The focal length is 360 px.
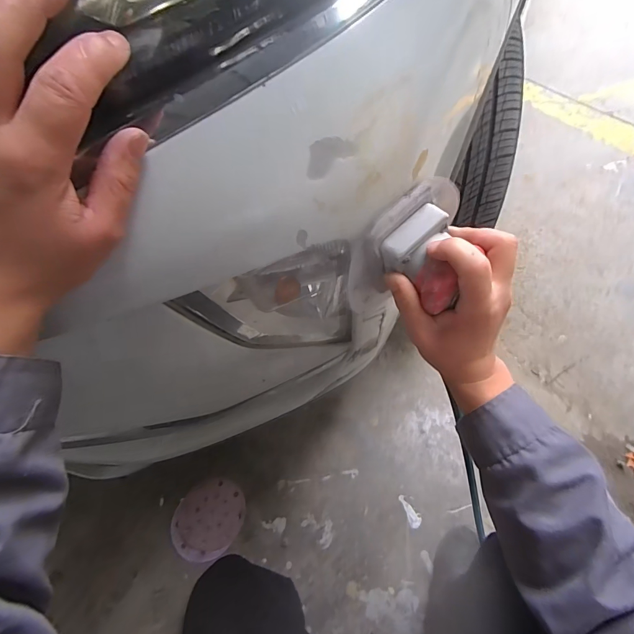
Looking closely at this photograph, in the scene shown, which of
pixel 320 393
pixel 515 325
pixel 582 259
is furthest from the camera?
pixel 582 259

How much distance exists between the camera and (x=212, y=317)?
0.392m

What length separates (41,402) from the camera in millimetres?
233

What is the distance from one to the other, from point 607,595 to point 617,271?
1.196 m

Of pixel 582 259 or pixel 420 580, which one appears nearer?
pixel 420 580

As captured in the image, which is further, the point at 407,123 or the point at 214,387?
the point at 214,387

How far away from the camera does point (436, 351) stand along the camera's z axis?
311mm

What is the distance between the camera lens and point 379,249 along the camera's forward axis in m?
0.302

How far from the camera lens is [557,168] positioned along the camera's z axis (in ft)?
4.530

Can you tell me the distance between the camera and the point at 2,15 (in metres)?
0.163

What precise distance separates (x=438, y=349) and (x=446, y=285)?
0.062 metres

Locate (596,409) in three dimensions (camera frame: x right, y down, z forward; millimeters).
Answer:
(728, 242, 902)

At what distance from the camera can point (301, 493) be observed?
822 mm

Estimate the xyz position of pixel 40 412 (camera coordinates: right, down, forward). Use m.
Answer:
(-0.181, 0.063, 0.234)

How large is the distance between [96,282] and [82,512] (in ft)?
2.498

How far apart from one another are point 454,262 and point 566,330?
98.7cm

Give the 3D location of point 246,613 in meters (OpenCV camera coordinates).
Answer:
(-0.118, 0.505, 0.589)

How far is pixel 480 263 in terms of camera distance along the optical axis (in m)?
0.256

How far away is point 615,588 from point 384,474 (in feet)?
2.054

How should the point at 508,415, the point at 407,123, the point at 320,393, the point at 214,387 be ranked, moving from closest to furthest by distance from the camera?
1. the point at 407,123
2. the point at 508,415
3. the point at 214,387
4. the point at 320,393

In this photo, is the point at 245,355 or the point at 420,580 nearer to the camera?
the point at 245,355

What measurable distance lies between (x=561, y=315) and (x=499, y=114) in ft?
2.323

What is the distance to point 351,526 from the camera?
780 millimetres
